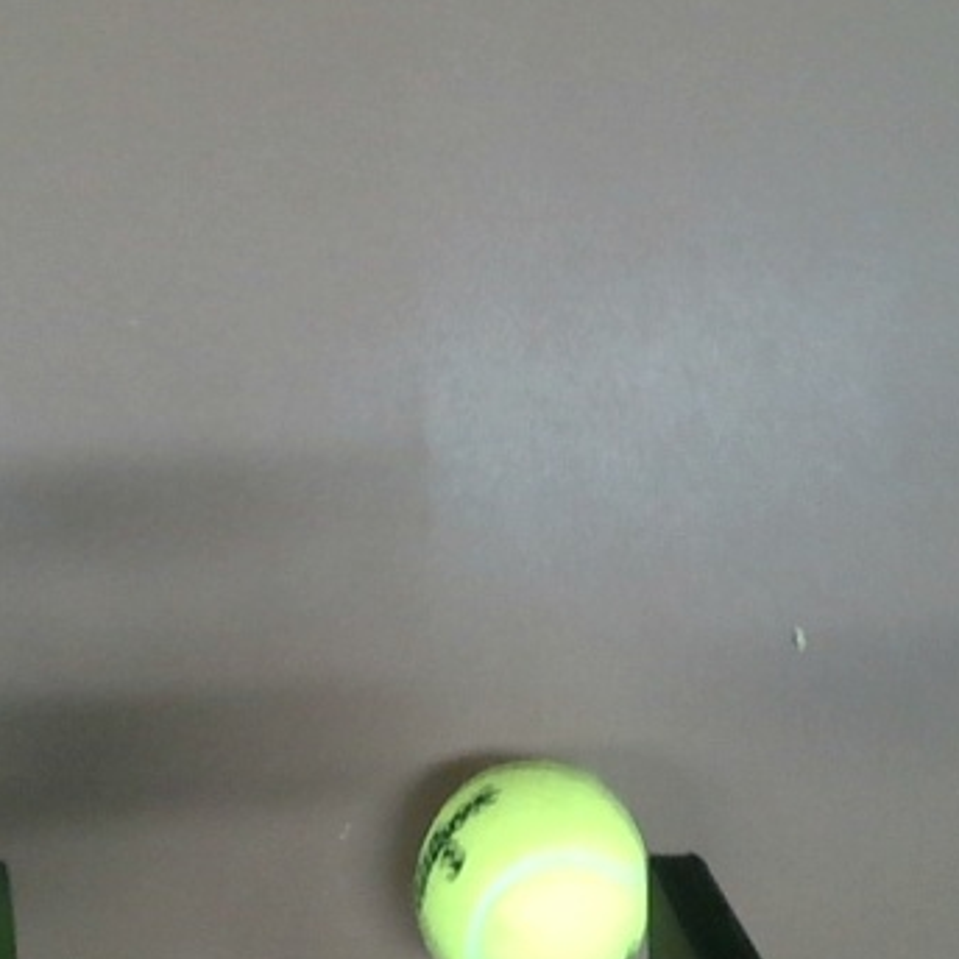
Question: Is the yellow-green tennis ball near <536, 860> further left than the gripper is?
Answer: No

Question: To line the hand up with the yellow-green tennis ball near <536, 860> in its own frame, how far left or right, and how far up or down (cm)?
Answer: Right: 4.8 cm and down: 5.6 cm

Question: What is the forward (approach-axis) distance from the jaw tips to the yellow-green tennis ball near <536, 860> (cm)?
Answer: 12.1 cm

